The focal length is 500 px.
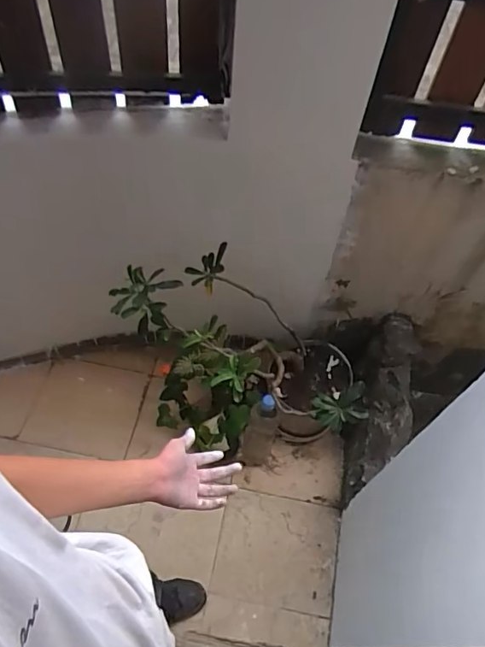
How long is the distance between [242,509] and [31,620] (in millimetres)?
1178

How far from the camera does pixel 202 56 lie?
100.8 centimetres

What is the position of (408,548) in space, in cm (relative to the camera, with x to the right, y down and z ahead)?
(29.2, 39.8, 84.1)

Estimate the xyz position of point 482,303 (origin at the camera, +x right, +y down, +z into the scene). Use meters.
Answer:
(0.651, -0.043, 1.395)

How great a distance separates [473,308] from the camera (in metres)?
1.388

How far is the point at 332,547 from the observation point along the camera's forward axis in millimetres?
1330

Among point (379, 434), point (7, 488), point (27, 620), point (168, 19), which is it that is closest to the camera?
point (27, 620)

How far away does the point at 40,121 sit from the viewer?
1040mm

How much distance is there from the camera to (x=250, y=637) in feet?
3.904

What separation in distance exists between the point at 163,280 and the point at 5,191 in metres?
0.390

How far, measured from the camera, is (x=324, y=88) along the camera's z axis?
101.9cm

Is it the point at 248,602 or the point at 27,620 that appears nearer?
the point at 27,620

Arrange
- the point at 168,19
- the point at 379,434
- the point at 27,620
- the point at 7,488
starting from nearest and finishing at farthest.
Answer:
the point at 27,620 → the point at 7,488 → the point at 168,19 → the point at 379,434

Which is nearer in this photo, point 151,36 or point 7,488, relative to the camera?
point 7,488

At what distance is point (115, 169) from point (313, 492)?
100.9 cm

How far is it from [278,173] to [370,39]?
321 mm

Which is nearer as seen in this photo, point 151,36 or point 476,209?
point 151,36

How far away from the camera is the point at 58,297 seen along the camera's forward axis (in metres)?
1.305

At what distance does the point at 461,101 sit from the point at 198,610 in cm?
128.6

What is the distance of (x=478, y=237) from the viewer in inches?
47.84

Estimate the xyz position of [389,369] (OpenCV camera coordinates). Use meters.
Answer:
(0.413, 0.138, 1.410)

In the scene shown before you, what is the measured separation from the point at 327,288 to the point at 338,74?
1.843ft

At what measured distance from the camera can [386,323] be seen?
149.6 centimetres
